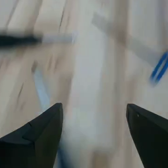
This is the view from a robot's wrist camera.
Operator: To center the gripper on the black-handled screwdriver at (7, 40), go left or right?
Robot: left
Operator: From the wrist camera, does the silver shaft at (41, 91) show up left or right of the gripper?
Robot: left
Operator: How far in front of the end effector tip, along its axis, is the silver shaft at (41, 91) in centimetres? Round it.
Robot: around 12 cm
Operator: Before grasping, in my camera's picture, do I need to go up or down to point straight at the black-handled screwdriver at (7, 40)?
Robot: up
